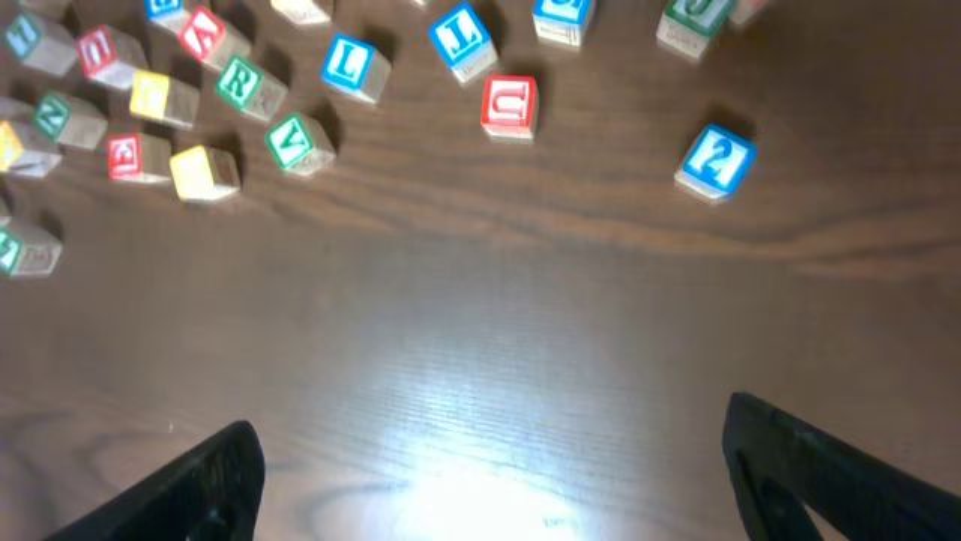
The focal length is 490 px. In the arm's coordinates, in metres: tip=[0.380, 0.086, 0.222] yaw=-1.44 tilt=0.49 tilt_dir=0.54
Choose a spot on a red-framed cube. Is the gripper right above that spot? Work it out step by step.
Red-framed cube: at (508, 111)
Going straight down, the gripper lands at: (549, 326)
Error right in the image ≈ -0.022 m
Error up in the image ≈ 0.131 m
Image right, in the arm's axes = (cos(yaw), sin(yaw)) = (cos(-1.44), sin(-1.44)) = (0.130, -0.991)
Image up, in the arm's axes = (-sin(yaw), cos(yaw)) = (0.991, 0.130)
Move = error right × image right + error up × image up = -0.022 × (0.130, -0.991) + 0.131 × (0.991, 0.130) = (0.127, 0.039) m
Goal = tip + move = (0.380, 0.086) + (0.127, 0.039) = (0.507, 0.125) m
Length of the move = √(0.127² + 0.039²) = 0.133 m
Lined up (within 0.02 m)? 0.133 ≥ 0.02, so no
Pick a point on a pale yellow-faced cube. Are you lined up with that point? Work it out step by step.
Pale yellow-faced cube: at (201, 166)
Going straight down, the gripper lands at: (549, 326)
Error right in the image ≈ -0.239 m
Error up in the image ≈ 0.109 m
Image right, in the arm's axes = (cos(yaw), sin(yaw)) = (cos(-1.44), sin(-1.44)) = (0.130, -0.991)
Image up, in the arm's axes = (-sin(yaw), cos(yaw)) = (0.991, 0.130)
Move = error right × image right + error up × image up = -0.239 × (0.130, -0.991) + 0.109 × (0.991, 0.130) = (0.077, 0.251) m
Goal = tip + move = (0.380, 0.086) + (0.077, 0.251) = (0.457, 0.337) m
Length of the move = √(0.077² + 0.251²) = 0.263 m
Lined up (within 0.02 m)? 0.263 ≥ 0.02, so no
